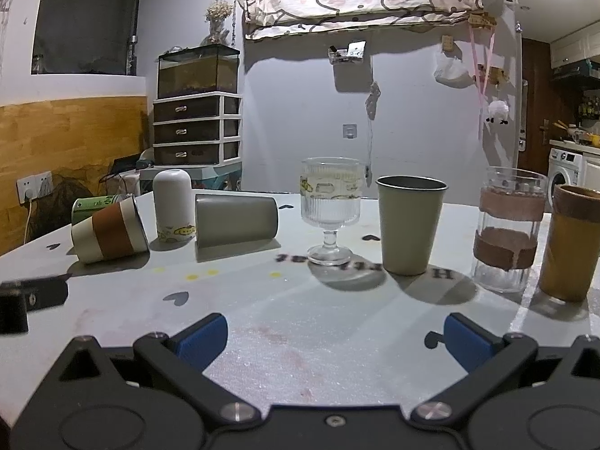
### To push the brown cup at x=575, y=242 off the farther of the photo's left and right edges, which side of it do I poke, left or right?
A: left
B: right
B: right

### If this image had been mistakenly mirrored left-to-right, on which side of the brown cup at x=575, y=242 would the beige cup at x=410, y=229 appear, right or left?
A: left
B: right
B: right

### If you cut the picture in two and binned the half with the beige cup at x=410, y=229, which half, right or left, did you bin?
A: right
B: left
A: right

